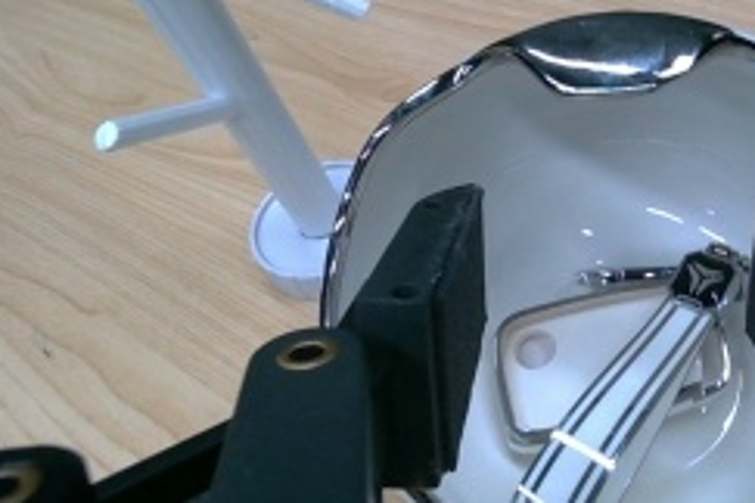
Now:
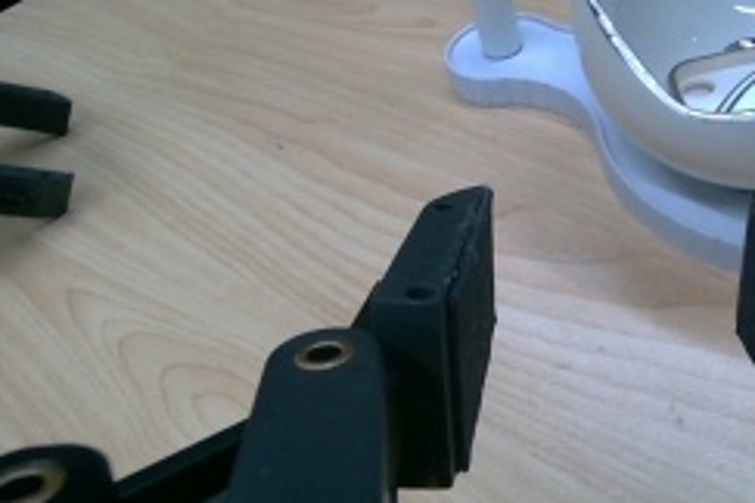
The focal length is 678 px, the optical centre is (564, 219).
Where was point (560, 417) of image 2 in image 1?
out of view
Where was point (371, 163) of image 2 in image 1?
[153, 388]
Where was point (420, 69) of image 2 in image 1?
[232, 231]
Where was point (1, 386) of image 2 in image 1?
out of view
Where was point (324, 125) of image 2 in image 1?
[105, 320]
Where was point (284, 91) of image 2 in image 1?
[65, 257]
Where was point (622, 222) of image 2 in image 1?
out of view
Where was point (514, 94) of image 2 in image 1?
hidden
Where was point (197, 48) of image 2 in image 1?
out of view
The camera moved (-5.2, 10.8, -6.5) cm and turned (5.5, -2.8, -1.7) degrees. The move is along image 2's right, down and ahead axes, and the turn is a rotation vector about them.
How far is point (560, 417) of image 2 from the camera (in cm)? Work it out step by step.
Same point in image 1: out of view, so can't triangulate
Depth by eye: about 21.4 cm
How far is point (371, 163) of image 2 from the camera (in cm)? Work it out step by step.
Same point in image 1: (153, 388)
Lens distortion: small
With the camera's turn undone = (153, 388) rotated by (-5.5, 2.8, 1.7) degrees = (181, 441)
Disparity in y = 441 - 163 = 278 px
Pixels from centre = 441 - 219 = 222 px
Depth = (focal length * move down - pixels from centre * move ahead) / disparity = (678 * 10.8 - 222 * (-6.5)) / 278 = (7322.4 - (-1443)) / 278 = 8765.4 / 278 = 31.5 cm
